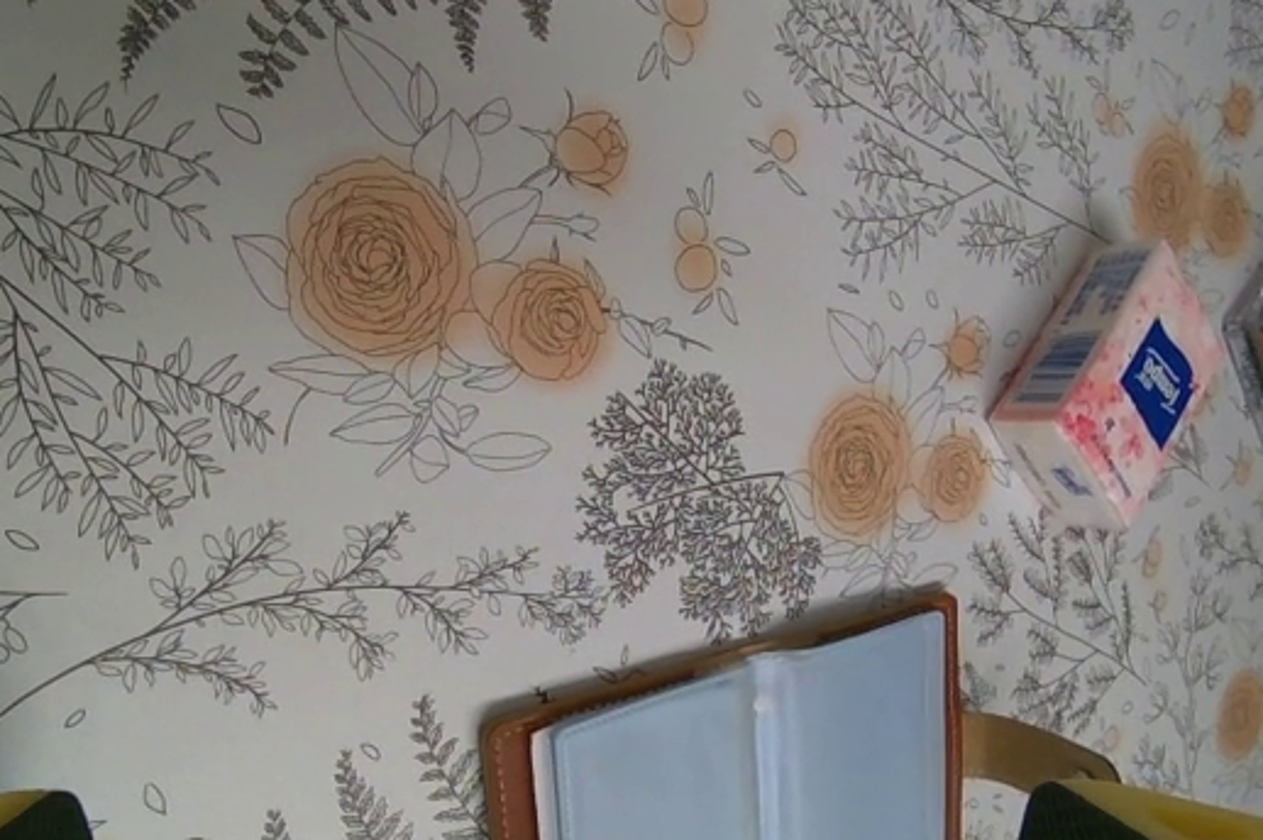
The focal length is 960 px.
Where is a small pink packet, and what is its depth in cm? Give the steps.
Location: (1107, 379)
Edges: (1046, 492), (1179, 266)
Apparent size = √((1179 − 1046)² + (492 − 266)²) = 262 px
True size ≈ 7.8 cm
Depth = focal length × true size / apparent size = 960 × 7.8 / 262 = 28.6 cm
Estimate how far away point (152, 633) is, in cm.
17.6
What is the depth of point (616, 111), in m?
0.215
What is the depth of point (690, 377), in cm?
23.2
